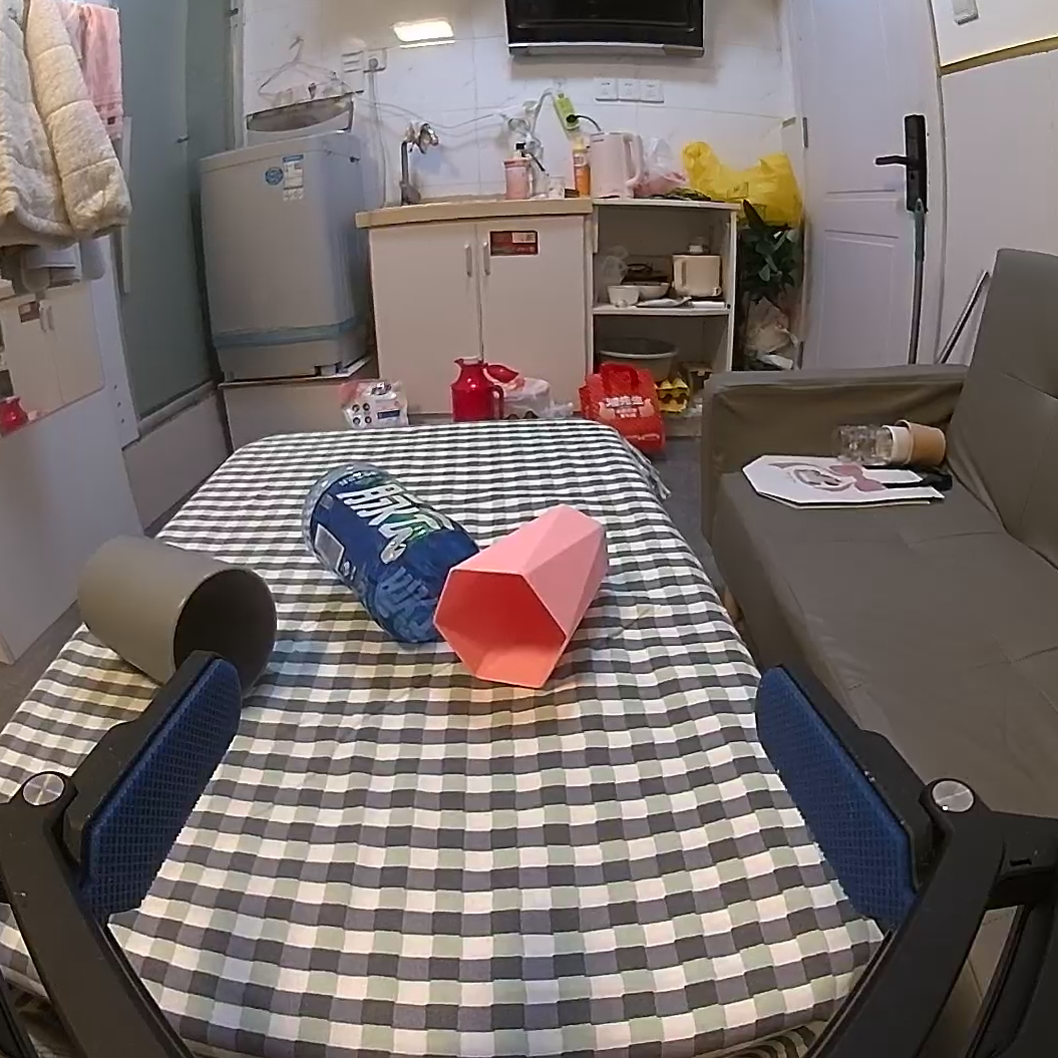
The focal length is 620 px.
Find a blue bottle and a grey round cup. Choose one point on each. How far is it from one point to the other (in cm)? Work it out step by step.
Blue bottle: pixel (371, 533), depth ≈ 30.9 cm
Grey round cup: pixel (153, 601), depth ≈ 25.1 cm
Offset across the image ≈ 10.0 cm
Depth offset = 30.9 - 25.1 = 5.8 cm
Total distance = √(offset across the image² + depth offset²) = √(10.0² + 5.8²) = 11.6 cm
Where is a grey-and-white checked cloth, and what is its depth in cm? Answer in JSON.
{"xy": [427, 872], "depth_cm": 19.2}
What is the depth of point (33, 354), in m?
1.092
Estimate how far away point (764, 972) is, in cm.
13.9
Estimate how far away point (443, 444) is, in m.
0.601
